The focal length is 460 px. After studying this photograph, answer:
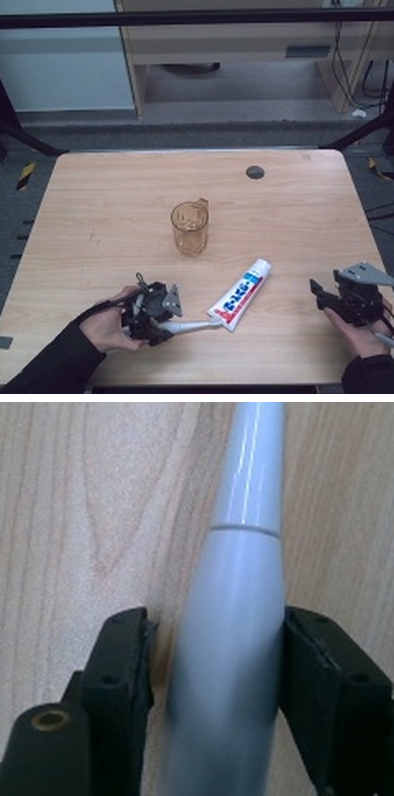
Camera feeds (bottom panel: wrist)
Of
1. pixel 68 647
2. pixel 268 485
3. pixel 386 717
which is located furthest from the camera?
pixel 68 647

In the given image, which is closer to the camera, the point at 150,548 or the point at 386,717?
the point at 386,717

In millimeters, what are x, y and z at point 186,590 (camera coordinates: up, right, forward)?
(2, -3, 115)

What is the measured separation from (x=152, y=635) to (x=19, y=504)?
0.051 meters

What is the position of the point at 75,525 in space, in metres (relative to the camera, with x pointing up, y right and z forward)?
(0.019, -0.031, 0.115)

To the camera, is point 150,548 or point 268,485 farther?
point 150,548

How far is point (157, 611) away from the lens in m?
0.115

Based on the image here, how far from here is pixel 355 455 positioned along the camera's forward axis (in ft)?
0.383

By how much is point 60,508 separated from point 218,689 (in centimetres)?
6.2

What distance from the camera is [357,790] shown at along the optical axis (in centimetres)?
7.6

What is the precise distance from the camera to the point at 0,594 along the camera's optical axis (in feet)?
0.374

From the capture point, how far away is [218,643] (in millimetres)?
90

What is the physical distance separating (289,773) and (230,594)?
5.2 cm

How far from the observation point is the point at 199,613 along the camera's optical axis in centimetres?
9.1

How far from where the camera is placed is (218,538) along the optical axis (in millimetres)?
92

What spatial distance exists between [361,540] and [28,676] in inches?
3.55

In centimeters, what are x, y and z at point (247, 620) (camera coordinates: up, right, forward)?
(-0.4, 1.0, 9.0)

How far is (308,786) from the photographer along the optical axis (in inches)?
4.44

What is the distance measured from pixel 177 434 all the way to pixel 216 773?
0.081 metres

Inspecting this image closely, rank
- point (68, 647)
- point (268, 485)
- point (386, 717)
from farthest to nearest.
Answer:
point (68, 647) > point (268, 485) > point (386, 717)

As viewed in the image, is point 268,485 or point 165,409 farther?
point 165,409

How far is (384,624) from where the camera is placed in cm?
11.5

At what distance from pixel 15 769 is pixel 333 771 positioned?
50 mm
